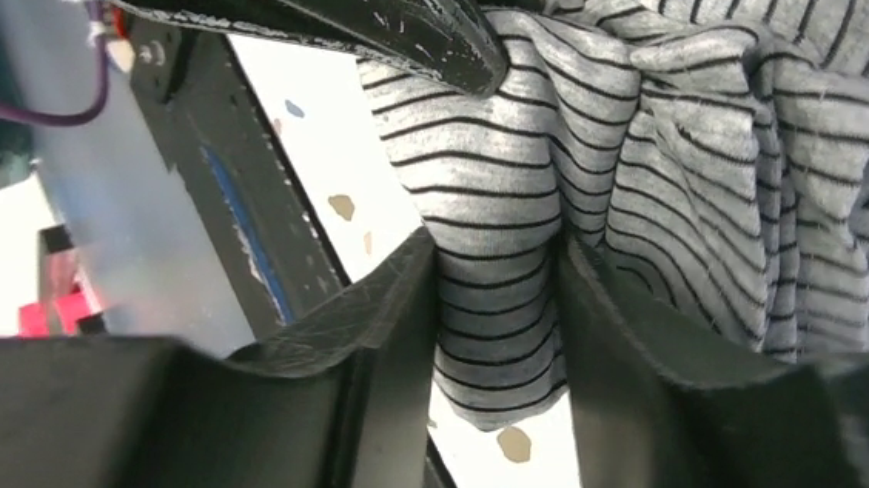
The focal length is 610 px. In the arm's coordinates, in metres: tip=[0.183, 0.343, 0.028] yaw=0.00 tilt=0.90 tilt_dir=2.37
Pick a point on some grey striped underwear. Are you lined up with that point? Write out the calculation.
Grey striped underwear: at (731, 110)
Spot straight below the gripper: (553, 214)
Error right in the picture ≈ 0.056 m
Error up in the picture ≈ 0.041 m
Picture right, in the arm's axes = (cos(yaw), sin(yaw)) = (cos(0.00), sin(0.00)) = (1.000, 0.000)
Picture up, in the arm's axes = (-sin(yaw), cos(yaw)) = (0.000, 1.000)
Move = error right × picture right + error up × picture up = 0.056 × (1.000, 0.000) + 0.041 × (0.000, 1.000) = (0.056, 0.041) m
Target = tip + move = (0.183, 0.343) + (0.056, 0.041) = (0.239, 0.384) m
Length of the move = √(0.056² + 0.041²) = 0.069 m
Lined up (within 0.02 m)? 0.069 ≥ 0.02, so no
